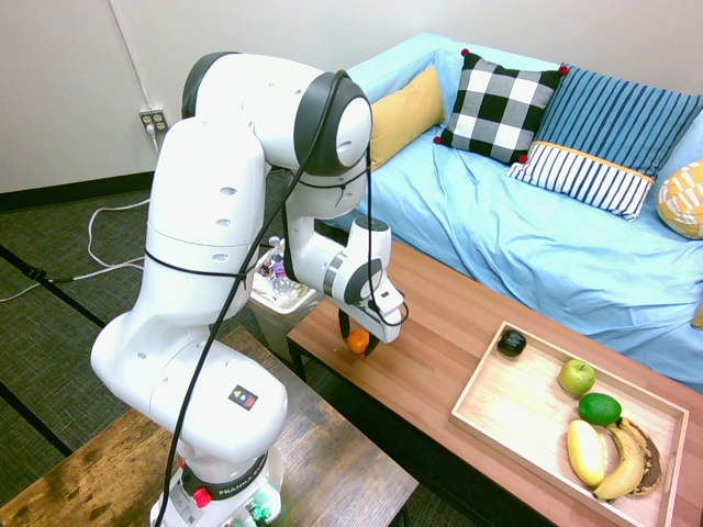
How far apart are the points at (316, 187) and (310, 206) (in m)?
0.057
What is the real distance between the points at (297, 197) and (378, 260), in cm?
21.9
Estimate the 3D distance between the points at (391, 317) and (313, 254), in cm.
22.2
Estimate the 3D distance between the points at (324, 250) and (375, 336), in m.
0.261
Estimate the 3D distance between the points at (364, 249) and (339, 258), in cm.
4.9
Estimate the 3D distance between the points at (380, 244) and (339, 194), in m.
0.242
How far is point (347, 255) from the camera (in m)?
0.801
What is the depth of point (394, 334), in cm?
93.0
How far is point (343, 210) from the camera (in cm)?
63.5
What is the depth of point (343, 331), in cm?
105.6
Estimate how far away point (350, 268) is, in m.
0.783
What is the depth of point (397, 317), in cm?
91.4
